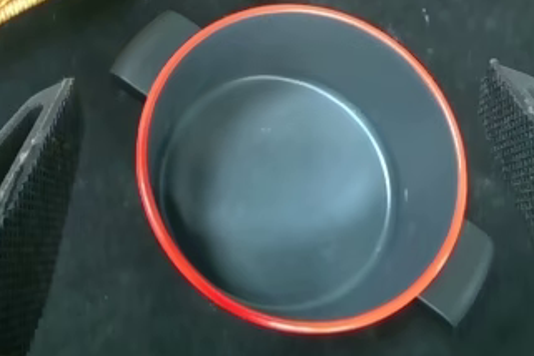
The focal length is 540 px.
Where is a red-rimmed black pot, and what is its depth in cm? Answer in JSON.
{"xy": [301, 157], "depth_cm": 29.9}
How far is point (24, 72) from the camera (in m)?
0.297
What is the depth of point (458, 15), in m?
0.351
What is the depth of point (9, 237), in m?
0.081
